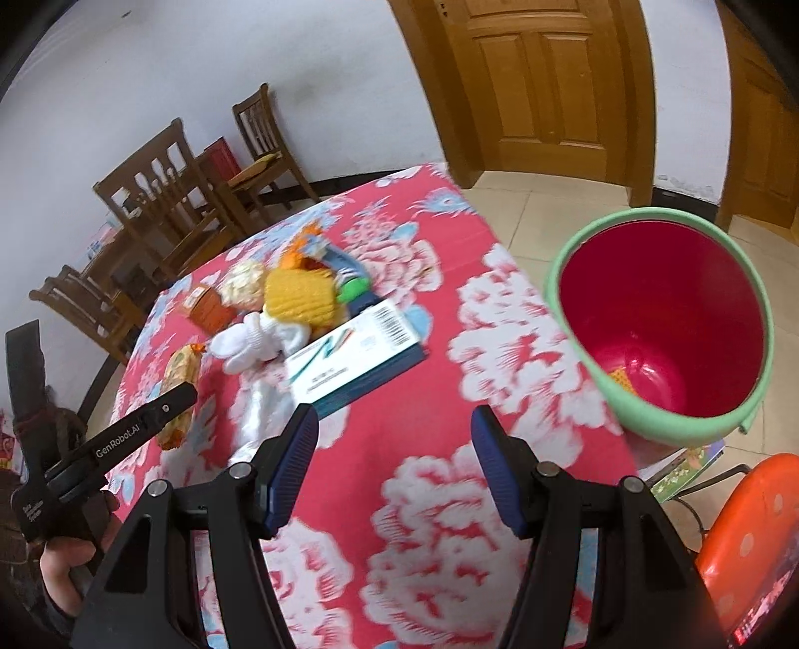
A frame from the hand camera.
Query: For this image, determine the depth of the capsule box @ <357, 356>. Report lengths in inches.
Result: The capsule box @ <357, 356> sits about 7.7 inches away.
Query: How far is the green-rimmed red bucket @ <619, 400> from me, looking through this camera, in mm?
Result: About 154 millimeters.
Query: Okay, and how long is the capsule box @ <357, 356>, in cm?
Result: I'd guess 9.2 centimeters.
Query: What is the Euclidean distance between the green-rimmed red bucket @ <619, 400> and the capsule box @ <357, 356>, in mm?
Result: About 174 millimeters.
